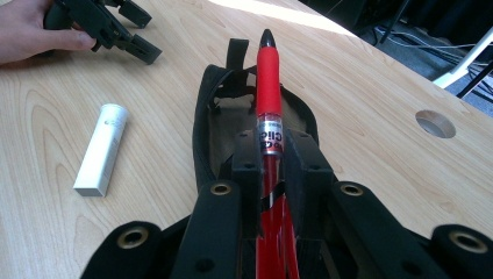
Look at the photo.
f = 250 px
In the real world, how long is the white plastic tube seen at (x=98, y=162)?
0.091 m
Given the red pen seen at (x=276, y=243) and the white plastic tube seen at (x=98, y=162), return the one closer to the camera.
the red pen
